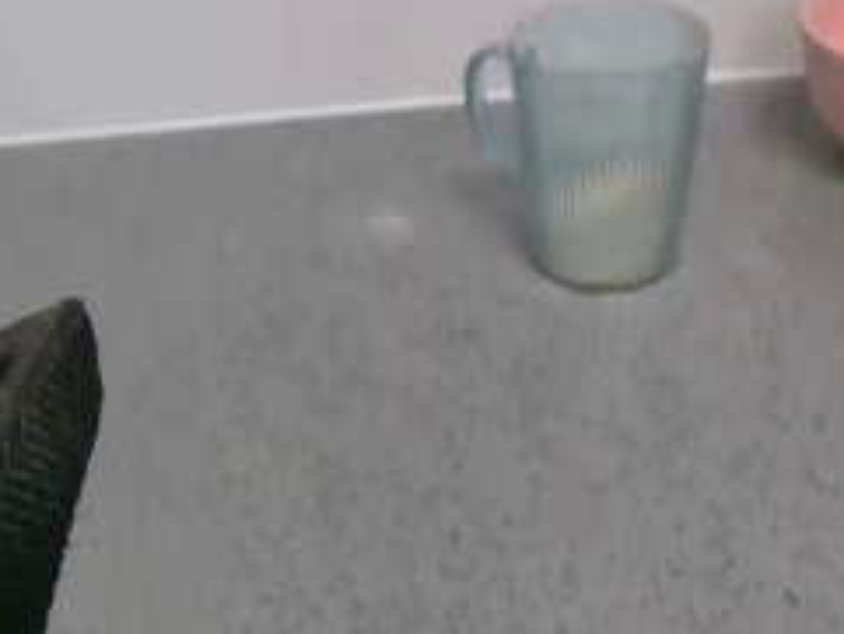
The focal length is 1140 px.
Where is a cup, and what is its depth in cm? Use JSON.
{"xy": [593, 141], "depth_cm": 46.8}
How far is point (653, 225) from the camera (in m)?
0.494
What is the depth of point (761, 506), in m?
0.407
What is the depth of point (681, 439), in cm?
43.7
